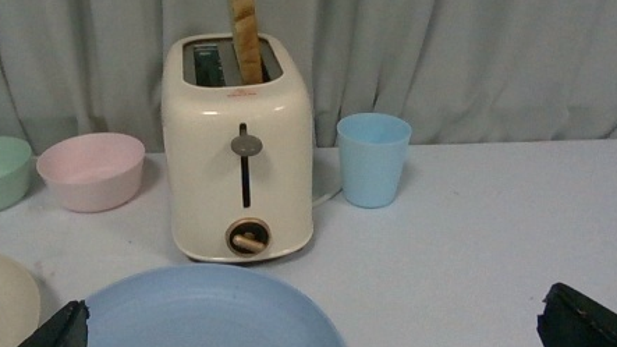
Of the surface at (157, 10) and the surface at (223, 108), the surface at (223, 108) is lower.
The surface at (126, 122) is 5.8 cm above the table.
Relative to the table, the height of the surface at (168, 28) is 17.2 cm.
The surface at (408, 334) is 0.0 cm above the table.
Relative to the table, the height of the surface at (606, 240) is 0.0 cm.
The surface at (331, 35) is 15.4 cm above the table.
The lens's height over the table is 33.0 cm.
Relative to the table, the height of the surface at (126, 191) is 1.7 cm.
